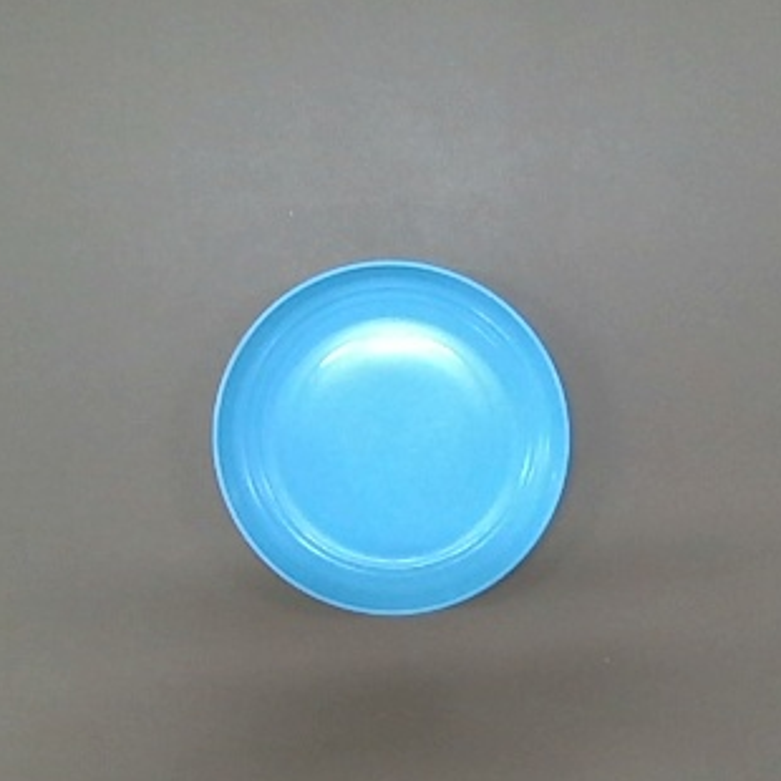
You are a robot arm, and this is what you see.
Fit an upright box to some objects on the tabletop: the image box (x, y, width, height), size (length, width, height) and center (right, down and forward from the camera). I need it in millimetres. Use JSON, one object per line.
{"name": "blue plate", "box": [214, 262, 355, 353], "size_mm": [191, 191, 21], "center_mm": [1, 28, 553]}

